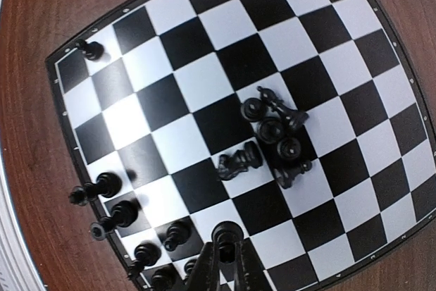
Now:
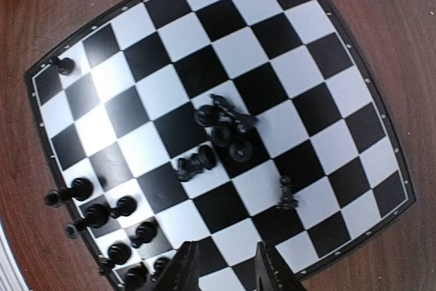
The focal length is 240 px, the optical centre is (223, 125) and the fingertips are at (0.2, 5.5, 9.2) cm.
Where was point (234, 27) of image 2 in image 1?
[282, 17]
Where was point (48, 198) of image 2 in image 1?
[73, 196]
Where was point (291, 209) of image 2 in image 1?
[333, 211]
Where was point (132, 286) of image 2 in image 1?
[160, 289]
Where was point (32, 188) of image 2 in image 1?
[51, 181]
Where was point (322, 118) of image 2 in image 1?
[369, 117]
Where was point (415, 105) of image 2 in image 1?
out of view
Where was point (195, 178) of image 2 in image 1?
[238, 177]
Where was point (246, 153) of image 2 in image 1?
[296, 152]
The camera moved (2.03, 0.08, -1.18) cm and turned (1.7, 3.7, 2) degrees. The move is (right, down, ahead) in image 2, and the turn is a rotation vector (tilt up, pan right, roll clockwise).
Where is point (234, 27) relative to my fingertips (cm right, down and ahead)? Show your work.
Same point in image 1: (282, 17)
Lens distortion: too large to triangulate
Estimated depth ~ 17.0 cm
Right of the camera ~ 0.9 cm
Down from the camera ~ -7.4 cm
Offset = (right, down, depth) - fingertips = (0.9, -7.4, 17.0) - (0.2, 5.5, 9.2) = (0.7, -12.9, 7.8) cm
Would closing now pinch that exact spot? no
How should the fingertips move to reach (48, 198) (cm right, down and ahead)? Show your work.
Same point in image 1: (73, 196)
Lens distortion: too large to triangulate
Estimated depth ~ 12.4 cm
Right of the camera ~ -11.6 cm
Down from the camera ~ 4.8 cm
Offset = (right, down, depth) - fingertips = (-11.6, 4.8, 12.4) - (0.2, 5.5, 9.2) = (-11.8, -0.7, 3.2) cm
Would closing now pinch that exact spot? no
